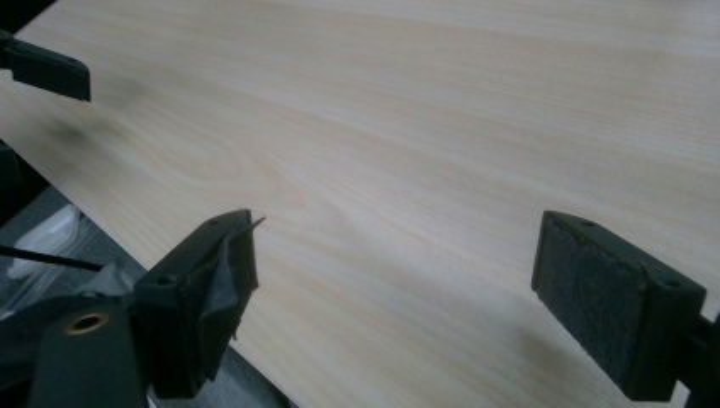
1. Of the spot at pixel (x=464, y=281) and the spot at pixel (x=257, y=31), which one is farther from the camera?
Between the spot at pixel (x=257, y=31) and the spot at pixel (x=464, y=281), the more distant from the lens is the spot at pixel (x=257, y=31).
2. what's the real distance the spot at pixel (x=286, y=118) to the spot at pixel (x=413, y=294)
Measured point to point, the spot at pixel (x=286, y=118) and the spot at pixel (x=413, y=294) are 12.1 centimeters apart.
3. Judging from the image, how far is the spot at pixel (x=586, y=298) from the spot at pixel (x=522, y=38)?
The actual distance between the spot at pixel (x=586, y=298) and the spot at pixel (x=522, y=38) is close to 14.6 centimeters.
